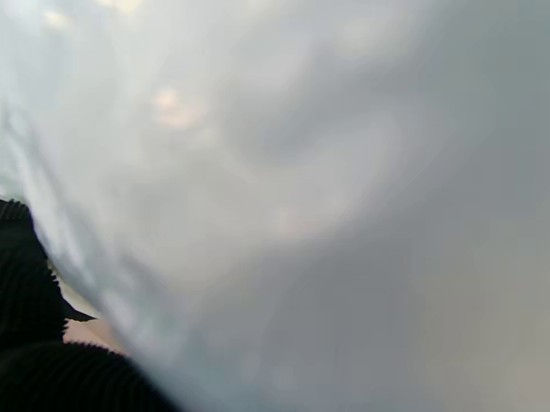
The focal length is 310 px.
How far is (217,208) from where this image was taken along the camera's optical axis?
0.08 metres

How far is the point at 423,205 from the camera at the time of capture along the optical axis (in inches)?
2.90

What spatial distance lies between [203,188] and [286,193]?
2.3 cm

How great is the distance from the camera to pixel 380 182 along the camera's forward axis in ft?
0.25

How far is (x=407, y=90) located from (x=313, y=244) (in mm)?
40

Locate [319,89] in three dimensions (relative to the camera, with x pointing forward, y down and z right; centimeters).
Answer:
(7.6, -2.8, 1.0)

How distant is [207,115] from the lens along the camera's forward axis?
8.6cm

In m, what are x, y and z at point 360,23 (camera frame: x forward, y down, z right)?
(0.071, -0.040, 0.019)

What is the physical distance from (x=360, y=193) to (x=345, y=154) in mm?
10

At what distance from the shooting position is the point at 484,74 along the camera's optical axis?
73mm

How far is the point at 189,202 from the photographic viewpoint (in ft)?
0.28

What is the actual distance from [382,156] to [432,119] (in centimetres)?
1.3

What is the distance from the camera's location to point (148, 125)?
0.09 metres

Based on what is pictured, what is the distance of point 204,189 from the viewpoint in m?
0.09

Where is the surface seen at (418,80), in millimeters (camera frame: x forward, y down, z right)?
(70, -27, 30)

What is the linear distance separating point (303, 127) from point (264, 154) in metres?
0.01

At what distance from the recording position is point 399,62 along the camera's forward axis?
7.0 centimetres
